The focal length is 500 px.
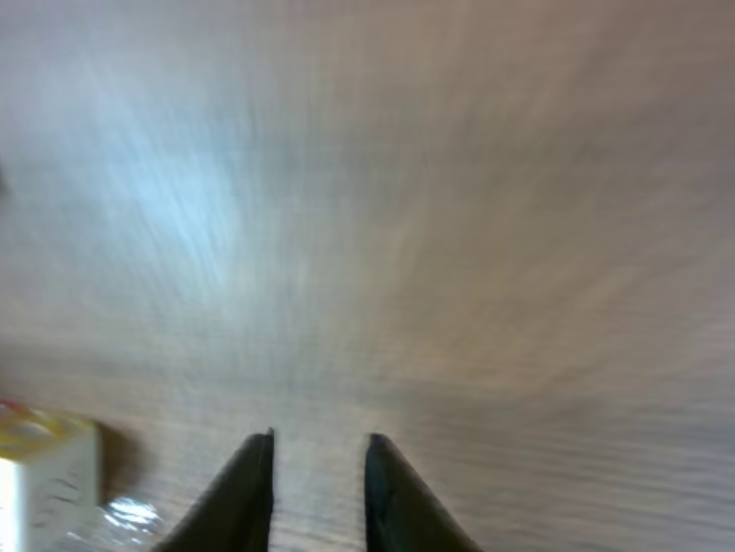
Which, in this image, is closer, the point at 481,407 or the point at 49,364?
the point at 481,407

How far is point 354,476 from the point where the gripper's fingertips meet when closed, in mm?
38

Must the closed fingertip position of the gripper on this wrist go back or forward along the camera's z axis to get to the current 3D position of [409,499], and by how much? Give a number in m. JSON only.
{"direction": "back", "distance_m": 0.026}

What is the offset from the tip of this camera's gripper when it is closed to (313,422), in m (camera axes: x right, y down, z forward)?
(-0.005, 0.004, 0.035)

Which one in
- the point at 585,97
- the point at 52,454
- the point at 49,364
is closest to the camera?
the point at 585,97

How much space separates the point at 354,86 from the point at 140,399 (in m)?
0.107

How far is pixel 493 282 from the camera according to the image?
11.6 centimetres

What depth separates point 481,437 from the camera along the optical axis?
119 millimetres

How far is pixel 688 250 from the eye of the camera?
0.349 feet

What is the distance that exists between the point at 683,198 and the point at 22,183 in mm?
178

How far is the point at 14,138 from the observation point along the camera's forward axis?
14.6 centimetres

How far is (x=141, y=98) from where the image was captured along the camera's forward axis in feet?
0.438

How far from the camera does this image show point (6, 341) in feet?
0.504

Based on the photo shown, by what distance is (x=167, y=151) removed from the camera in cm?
13.3

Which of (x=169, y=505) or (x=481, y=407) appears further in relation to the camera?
(x=169, y=505)

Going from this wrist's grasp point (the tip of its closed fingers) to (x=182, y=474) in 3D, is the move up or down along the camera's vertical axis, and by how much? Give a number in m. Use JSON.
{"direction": "down", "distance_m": 0.024}

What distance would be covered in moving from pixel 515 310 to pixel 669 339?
0.030 meters

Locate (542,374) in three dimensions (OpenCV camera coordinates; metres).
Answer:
(0.039, 0.022, 0.115)

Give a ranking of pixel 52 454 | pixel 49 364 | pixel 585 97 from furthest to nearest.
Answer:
1. pixel 49 364
2. pixel 52 454
3. pixel 585 97

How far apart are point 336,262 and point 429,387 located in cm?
3.8

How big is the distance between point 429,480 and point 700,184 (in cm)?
8.7

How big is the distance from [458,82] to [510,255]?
0.041 meters

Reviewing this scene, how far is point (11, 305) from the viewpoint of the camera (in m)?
0.152

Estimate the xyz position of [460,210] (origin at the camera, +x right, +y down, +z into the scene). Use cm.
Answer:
(2.1, -1.5, 11.6)

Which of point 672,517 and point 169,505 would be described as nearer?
point 672,517

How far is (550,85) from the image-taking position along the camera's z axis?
10.9cm

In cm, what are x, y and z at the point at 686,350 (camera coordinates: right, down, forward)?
(6.5, 1.5, 10.8)
